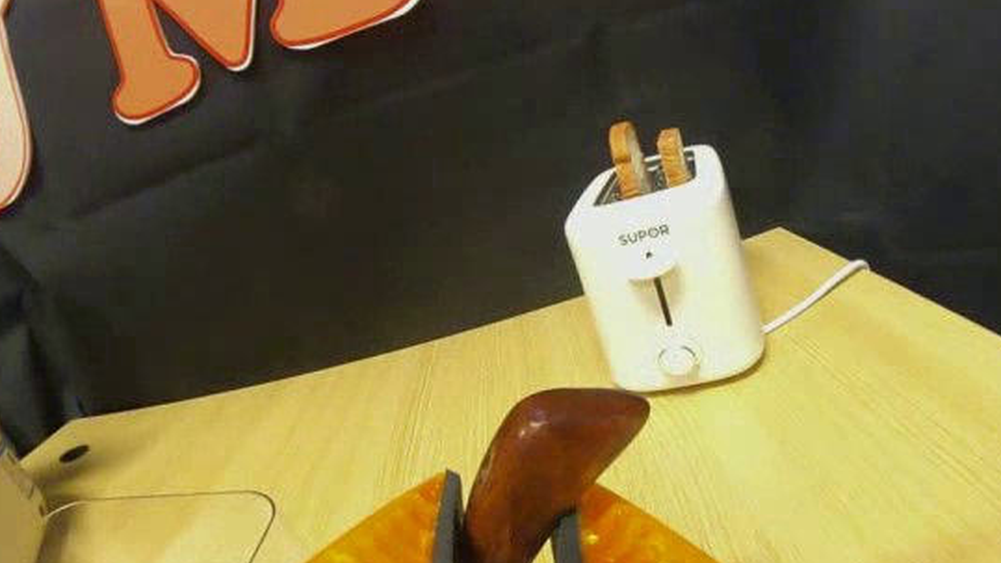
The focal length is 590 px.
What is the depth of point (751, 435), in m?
0.376
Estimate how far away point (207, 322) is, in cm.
70.3
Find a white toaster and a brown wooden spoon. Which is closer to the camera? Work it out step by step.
White toaster: pixel (669, 268), depth ≈ 43.0 cm
Brown wooden spoon: pixel (565, 435), depth ≈ 10.3 cm
Compare the depths: 10.3 < 43.0
Answer: brown wooden spoon
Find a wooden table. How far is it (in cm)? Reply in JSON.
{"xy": [936, 500], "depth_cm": 23.7}
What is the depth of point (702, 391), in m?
0.453
